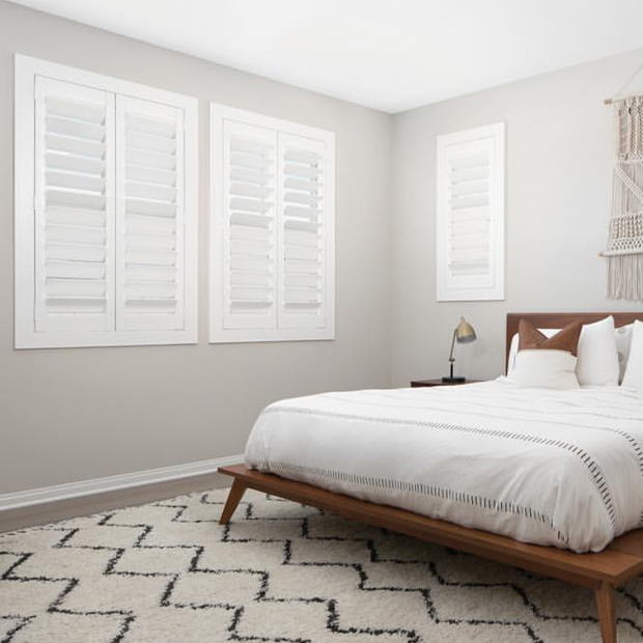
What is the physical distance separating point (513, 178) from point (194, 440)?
2.63m

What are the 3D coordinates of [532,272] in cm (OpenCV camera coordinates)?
(135, -32, 477)

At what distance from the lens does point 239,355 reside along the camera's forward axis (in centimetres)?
465

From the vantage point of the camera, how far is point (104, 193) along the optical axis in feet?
13.1

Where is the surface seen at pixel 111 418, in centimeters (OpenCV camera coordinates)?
(-115, 53, 406)

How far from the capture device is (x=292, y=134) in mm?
4914

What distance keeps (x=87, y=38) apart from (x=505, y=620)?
3.45m

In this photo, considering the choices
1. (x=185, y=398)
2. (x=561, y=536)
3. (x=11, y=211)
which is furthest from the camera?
(x=185, y=398)

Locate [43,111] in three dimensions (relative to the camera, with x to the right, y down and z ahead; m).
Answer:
(-1.41, -1.06, 3.76)

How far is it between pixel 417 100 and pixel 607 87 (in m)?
1.34

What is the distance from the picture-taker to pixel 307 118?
502 centimetres

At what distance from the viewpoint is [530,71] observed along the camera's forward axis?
15.3ft

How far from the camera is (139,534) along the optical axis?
10.4ft

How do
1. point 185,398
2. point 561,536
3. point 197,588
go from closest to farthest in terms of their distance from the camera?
point 561,536
point 197,588
point 185,398

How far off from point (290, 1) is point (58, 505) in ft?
9.07

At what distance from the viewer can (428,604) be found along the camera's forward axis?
2.41 m

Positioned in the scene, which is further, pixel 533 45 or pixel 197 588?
pixel 533 45

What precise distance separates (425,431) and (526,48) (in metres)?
2.66

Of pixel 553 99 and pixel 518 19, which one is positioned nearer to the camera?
pixel 518 19

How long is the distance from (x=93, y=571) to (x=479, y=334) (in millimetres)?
3135

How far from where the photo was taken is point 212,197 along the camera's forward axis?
4.49m

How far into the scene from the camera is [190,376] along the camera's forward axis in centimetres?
441

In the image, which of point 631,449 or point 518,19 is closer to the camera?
point 631,449
